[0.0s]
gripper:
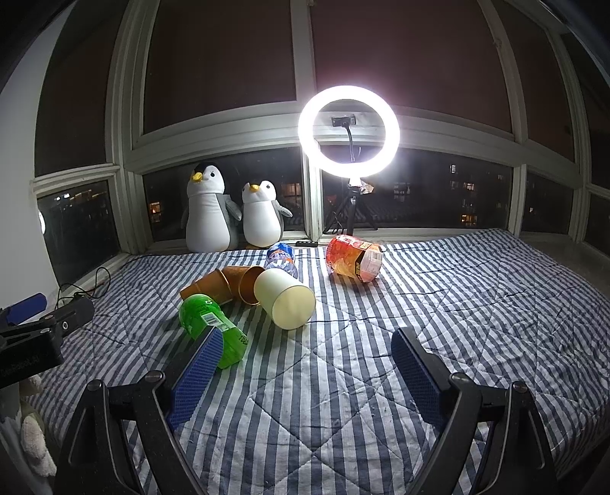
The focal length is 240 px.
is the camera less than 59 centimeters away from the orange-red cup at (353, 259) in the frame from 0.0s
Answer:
yes
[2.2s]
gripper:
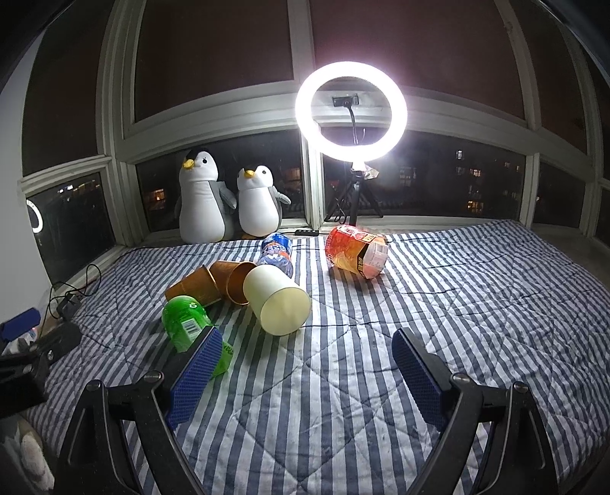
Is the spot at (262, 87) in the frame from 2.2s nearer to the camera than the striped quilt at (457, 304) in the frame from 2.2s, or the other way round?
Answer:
the striped quilt at (457, 304) in the frame from 2.2s
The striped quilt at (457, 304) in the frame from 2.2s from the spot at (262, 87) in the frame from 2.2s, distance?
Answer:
70.3 centimeters
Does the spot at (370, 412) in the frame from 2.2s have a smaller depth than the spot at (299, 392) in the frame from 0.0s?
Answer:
yes
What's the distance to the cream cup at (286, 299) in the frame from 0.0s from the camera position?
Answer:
33.4 centimeters
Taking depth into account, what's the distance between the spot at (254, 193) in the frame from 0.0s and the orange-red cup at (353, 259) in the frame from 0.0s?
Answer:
37.9 centimeters
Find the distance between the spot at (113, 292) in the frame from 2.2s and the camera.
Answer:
43.4 centimeters
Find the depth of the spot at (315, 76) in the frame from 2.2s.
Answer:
40.3 centimeters
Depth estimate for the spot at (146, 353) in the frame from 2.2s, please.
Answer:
27.3 centimeters
